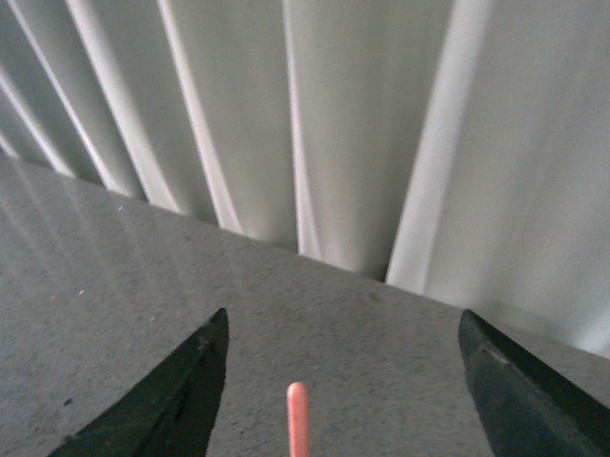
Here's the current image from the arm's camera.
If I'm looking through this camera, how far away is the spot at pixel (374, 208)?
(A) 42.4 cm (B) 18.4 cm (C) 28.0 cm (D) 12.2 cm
A
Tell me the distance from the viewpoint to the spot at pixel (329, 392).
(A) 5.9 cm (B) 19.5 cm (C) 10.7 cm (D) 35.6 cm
D
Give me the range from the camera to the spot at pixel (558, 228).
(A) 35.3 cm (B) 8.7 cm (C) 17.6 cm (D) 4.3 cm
A
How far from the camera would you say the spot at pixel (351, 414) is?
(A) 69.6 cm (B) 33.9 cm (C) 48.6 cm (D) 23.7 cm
B
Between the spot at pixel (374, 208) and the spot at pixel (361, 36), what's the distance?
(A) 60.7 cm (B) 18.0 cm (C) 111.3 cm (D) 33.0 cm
B
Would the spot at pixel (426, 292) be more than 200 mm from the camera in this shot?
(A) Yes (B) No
A
